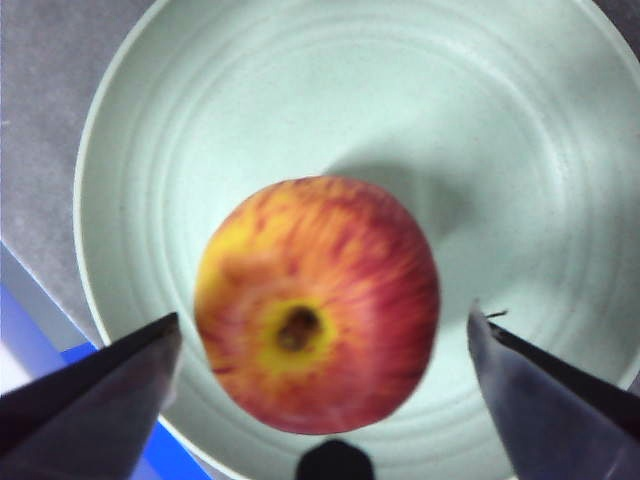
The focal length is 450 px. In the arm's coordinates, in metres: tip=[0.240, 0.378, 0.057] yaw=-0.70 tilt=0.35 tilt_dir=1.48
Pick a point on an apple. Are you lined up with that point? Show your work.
Apple: pixel (318, 306)
Going straight down, the gripper lands at: (327, 325)
Error right in the image ≈ 0.002 m
Error up in the image ≈ 0.011 m
Image right, in the arm's axes = (cos(yaw), sin(yaw)) = (cos(-0.70), sin(-0.70)) = (0.765, -0.644)
Image up, in the arm's axes = (-sin(yaw), cos(yaw)) = (0.644, 0.765)
Move = error right × image right + error up × image up = 0.002 × (0.765, -0.644) + 0.011 × (0.644, 0.765) = (0.009, 0.007) m
New position = tip + move = (0.240, 0.378) + (0.009, 0.007) = (0.249, 0.385) m
Length of the move = √(0.009² + 0.007²) = 0.011 m
Lined up (within 0.02 m)? 0.011 < 0.02, so yes
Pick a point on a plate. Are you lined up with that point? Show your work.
Plate: pixel (401, 121)
Going straight down, the gripper lands at: (327, 325)
Error right in the image ≈ 0.018 m
Error up in the image ≈ 0.065 m
Image right, in the arm's axes = (cos(yaw), sin(yaw)) = (cos(-0.70), sin(-0.70)) = (0.765, -0.644)
Image up, in the arm's axes = (-sin(yaw), cos(yaw)) = (0.644, 0.765)
Move = error right × image right + error up × image up = 0.018 × (0.765, -0.644) + 0.065 × (0.644, 0.765) = (0.056, 0.038) m
New position = tip + move = (0.240, 0.378) + (0.056, 0.038) = (0.296, 0.416) m
Length of the move = √(0.056² + 0.038²) = 0.068 m
Lined up (within 0.02 m)? 0.068 ≥ 0.02, so no
